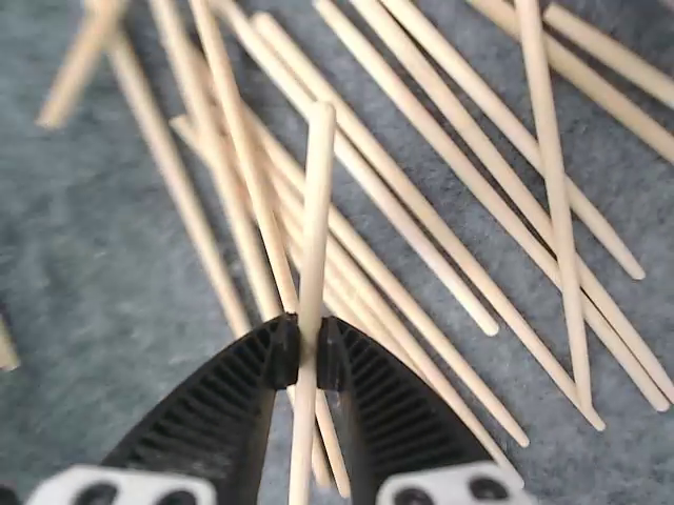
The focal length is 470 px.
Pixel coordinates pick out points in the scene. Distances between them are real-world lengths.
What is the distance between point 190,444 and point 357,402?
0.03 metres

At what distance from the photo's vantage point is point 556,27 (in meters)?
0.13

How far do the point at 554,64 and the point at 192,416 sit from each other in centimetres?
13.2

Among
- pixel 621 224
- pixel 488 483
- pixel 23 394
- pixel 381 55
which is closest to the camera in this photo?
pixel 488 483

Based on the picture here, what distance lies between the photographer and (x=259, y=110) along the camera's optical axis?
14.6 centimetres

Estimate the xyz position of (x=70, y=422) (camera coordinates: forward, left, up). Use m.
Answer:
(0.196, 0.114, -0.070)

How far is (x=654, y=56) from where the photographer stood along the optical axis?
14.0cm

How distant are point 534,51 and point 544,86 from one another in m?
0.01

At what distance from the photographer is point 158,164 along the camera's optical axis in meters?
0.15

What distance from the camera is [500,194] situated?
0.511ft

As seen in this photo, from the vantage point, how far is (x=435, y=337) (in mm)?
177

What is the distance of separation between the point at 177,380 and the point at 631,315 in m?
0.17

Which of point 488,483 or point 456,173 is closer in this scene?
point 488,483

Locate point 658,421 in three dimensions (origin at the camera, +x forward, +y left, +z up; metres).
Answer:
(0.194, -0.127, -0.069)

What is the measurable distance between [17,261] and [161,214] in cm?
5.7

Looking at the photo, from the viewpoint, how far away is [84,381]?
0.615 feet

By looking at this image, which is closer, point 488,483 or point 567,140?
point 488,483

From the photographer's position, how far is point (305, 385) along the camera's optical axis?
0.13 m

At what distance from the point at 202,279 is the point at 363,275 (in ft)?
0.19

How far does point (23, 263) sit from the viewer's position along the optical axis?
168 mm

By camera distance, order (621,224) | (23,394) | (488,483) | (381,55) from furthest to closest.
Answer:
1. (23,394)
2. (621,224)
3. (381,55)
4. (488,483)

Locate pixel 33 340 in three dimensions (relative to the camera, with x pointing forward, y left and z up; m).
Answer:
(0.181, 0.119, -0.033)
